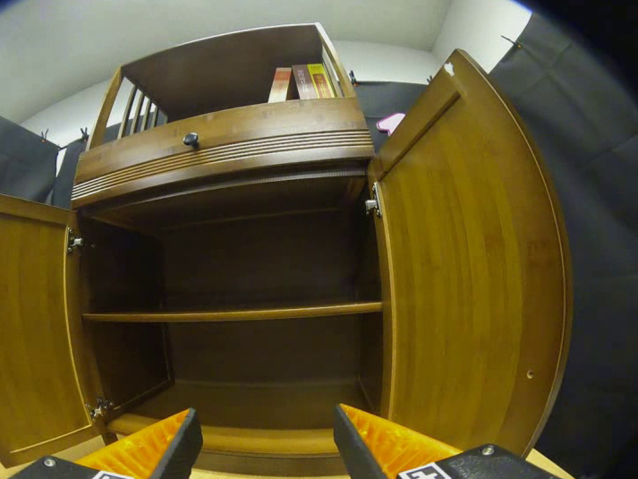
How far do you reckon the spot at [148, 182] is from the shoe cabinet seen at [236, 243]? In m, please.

Approx. 0.413 meters

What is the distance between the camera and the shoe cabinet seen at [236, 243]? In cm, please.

Approx. 82.2 centimeters

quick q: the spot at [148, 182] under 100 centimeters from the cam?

Yes

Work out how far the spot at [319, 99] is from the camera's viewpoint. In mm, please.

Approx. 477 millimeters

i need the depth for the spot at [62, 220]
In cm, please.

Approx. 41.1 centimeters

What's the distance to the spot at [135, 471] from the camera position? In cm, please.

Approx. 5.6 centimeters

